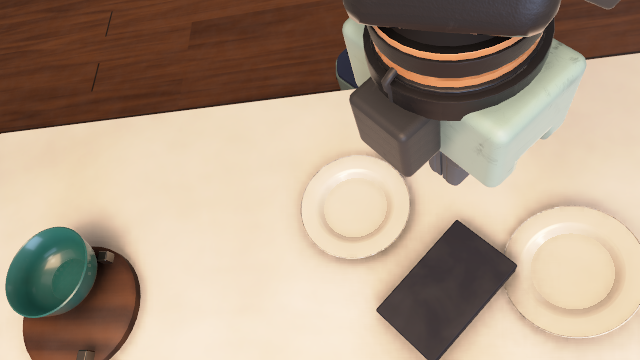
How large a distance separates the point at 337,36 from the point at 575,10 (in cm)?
73.1

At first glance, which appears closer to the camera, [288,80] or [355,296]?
[355,296]

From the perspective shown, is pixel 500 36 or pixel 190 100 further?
pixel 190 100

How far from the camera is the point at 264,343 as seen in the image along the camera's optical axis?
0.50m

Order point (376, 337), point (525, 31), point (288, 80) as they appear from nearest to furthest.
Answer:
point (525, 31), point (376, 337), point (288, 80)

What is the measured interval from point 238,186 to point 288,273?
0.419ft

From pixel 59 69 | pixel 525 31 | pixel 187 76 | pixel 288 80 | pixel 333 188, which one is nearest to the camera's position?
pixel 525 31

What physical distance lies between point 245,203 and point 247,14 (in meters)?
1.37

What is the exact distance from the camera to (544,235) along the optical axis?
0.46 meters

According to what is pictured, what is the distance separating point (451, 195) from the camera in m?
0.52

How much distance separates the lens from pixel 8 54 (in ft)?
6.55

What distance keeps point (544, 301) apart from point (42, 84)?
1.98m

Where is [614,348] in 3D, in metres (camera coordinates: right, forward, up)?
(0.258, 0.424, -0.147)

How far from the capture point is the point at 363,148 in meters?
0.56

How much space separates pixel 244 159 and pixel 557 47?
0.46 m

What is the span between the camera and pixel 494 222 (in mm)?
493

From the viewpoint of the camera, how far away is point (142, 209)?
600 millimetres

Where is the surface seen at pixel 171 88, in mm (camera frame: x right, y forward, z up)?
(-523, 1708, 322)

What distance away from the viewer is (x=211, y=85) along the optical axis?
65.76 inches

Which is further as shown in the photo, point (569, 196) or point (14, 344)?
point (14, 344)

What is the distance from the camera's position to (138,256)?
1.882 ft

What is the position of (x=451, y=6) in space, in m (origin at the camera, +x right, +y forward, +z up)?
(0.038, 0.140, 0.050)
